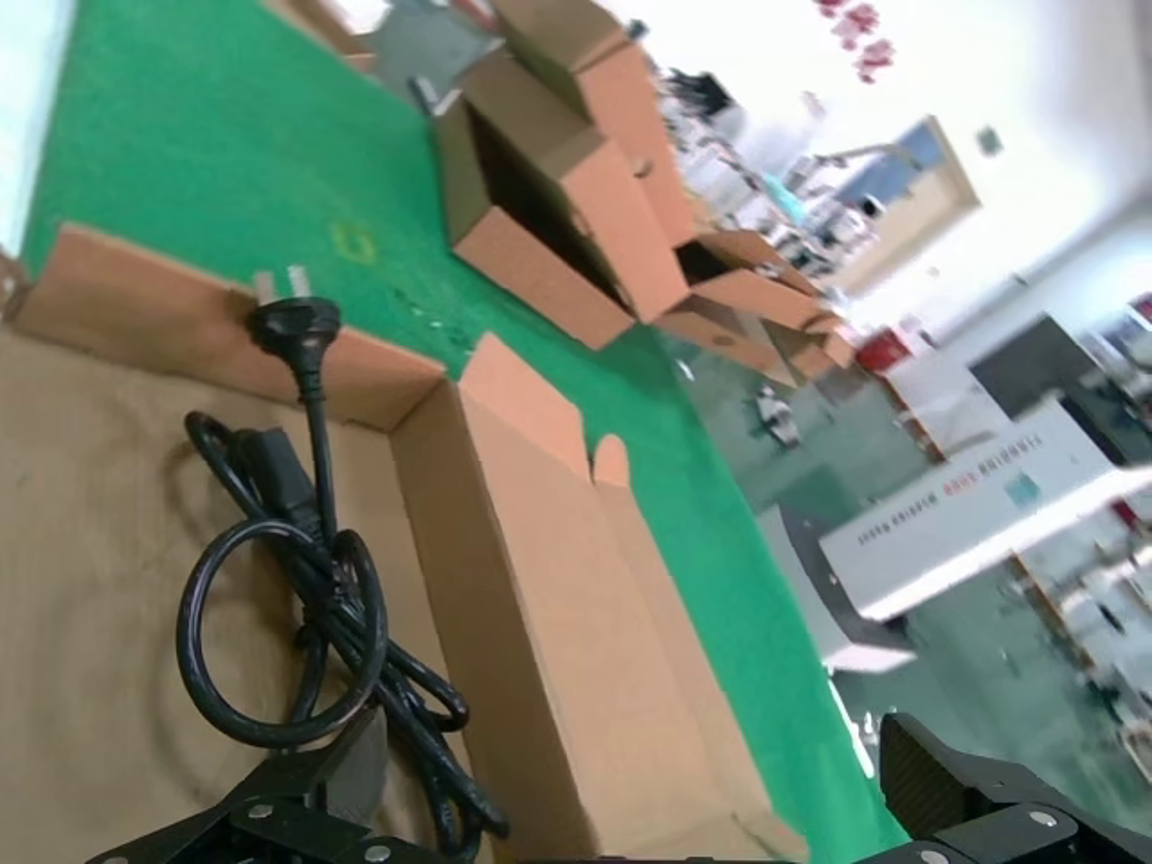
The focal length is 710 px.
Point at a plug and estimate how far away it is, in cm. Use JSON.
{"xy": [294, 328], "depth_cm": 28.4}
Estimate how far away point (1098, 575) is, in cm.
221.3
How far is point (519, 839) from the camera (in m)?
0.273
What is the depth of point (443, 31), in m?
4.371
